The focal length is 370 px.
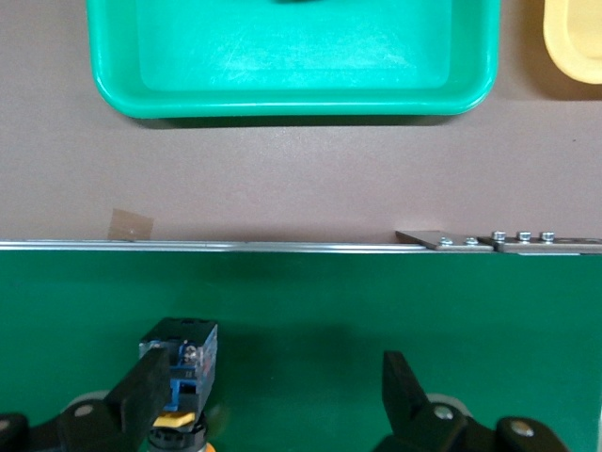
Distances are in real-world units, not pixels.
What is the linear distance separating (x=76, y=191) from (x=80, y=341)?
0.113 metres

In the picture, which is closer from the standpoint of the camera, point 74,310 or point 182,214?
point 74,310

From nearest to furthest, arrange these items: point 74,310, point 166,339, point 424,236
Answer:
point 166,339
point 74,310
point 424,236

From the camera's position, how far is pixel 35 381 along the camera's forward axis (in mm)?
195

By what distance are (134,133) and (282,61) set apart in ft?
0.372

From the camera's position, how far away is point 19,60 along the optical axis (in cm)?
24.2

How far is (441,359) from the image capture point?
7.96 inches

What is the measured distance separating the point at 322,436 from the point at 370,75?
22.9 cm

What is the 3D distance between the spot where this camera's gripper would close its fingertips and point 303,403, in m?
0.055

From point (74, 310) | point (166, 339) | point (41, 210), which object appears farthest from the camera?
point (41, 210)

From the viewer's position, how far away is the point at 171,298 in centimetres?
19.2

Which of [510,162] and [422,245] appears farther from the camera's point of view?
[510,162]

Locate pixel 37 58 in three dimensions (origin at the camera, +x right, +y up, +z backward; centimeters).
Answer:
(-17.9, 11.3, -24.2)

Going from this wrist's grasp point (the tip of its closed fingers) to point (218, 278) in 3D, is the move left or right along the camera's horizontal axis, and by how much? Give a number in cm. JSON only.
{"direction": "left", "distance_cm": 3.4}

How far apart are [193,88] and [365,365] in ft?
0.682

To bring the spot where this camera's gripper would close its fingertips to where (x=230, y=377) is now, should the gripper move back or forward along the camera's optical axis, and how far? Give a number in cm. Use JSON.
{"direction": "forward", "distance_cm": 3.5}

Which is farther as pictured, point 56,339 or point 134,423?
point 56,339

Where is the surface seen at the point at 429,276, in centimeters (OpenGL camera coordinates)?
(6.8, -2.6, -19.6)

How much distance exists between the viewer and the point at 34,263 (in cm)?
18.8

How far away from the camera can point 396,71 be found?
0.249m

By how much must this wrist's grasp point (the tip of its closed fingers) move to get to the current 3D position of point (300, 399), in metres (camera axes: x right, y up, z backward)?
(0.009, -0.036, -0.038)

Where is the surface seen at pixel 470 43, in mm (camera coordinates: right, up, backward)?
(109, 120, -235)

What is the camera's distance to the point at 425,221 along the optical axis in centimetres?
26.4

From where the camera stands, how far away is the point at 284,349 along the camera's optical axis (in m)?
0.198

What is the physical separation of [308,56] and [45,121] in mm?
185

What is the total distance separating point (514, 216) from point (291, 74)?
0.190 metres

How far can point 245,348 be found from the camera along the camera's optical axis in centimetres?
19.7
